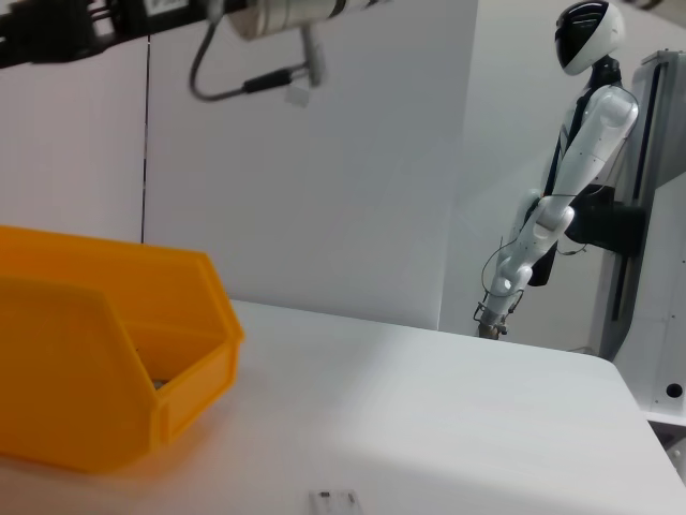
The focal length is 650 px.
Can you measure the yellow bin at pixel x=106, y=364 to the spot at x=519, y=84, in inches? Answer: 84.7in
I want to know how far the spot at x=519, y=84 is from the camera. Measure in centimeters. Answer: 226.2cm
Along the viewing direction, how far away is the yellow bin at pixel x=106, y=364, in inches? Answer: 14.2in
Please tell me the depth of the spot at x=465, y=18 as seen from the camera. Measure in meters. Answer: 0.745m
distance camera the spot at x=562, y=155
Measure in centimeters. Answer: 191.8cm
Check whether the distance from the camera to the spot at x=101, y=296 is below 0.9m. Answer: yes
